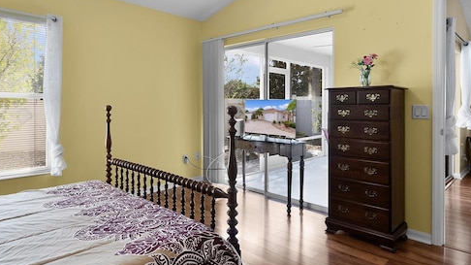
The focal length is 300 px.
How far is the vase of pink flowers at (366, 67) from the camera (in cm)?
285.4
